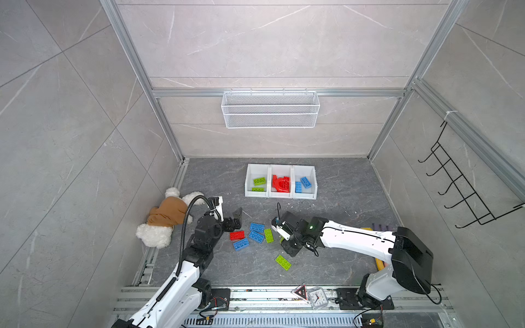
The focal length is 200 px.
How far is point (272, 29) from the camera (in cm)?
74.7
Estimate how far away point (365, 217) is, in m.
0.980
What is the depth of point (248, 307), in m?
0.742
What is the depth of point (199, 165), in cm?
119.6
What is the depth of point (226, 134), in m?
1.141
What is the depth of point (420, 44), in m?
0.804
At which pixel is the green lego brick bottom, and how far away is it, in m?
(283, 263), 0.832 m
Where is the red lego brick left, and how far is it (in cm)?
(234, 235), 89.4 cm
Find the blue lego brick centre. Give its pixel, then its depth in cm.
(254, 236), 89.9 cm
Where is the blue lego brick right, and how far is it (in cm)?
(298, 186), 107.3 cm
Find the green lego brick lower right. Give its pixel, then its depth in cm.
(257, 181), 108.6 cm
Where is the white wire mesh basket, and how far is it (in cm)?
(302, 111), 90.2 cm
